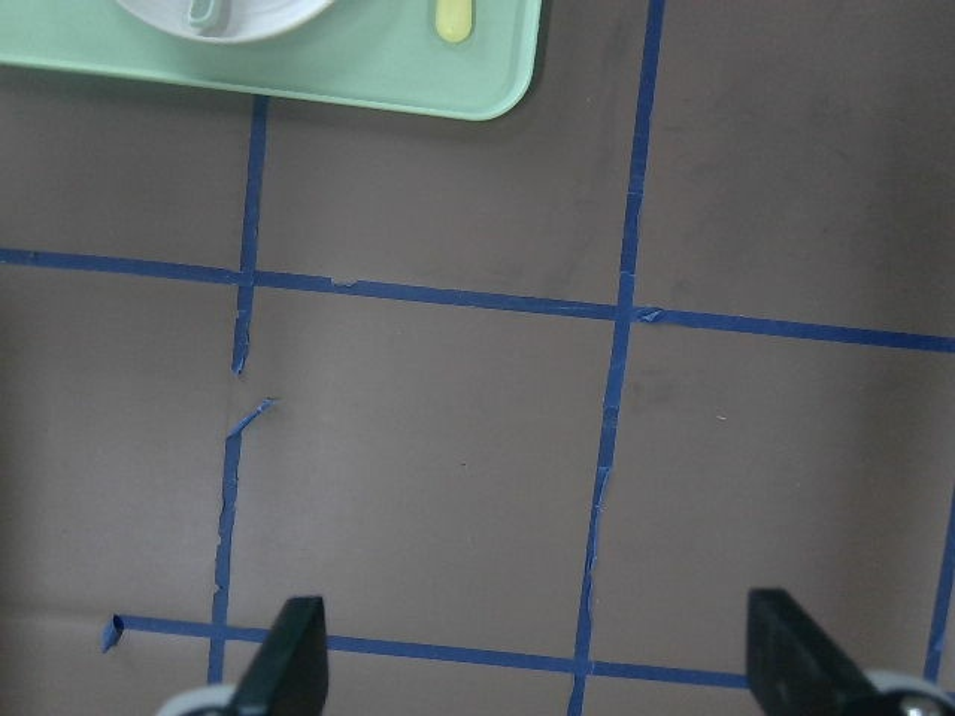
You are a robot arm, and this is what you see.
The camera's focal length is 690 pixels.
Operator: how far r the fingers from the plate at (233, 26)
[m]
Robot: 0.414
Operator: how far r the fingers from the rectangular mint-green tray at (369, 52)
[m]
Robot: 0.379
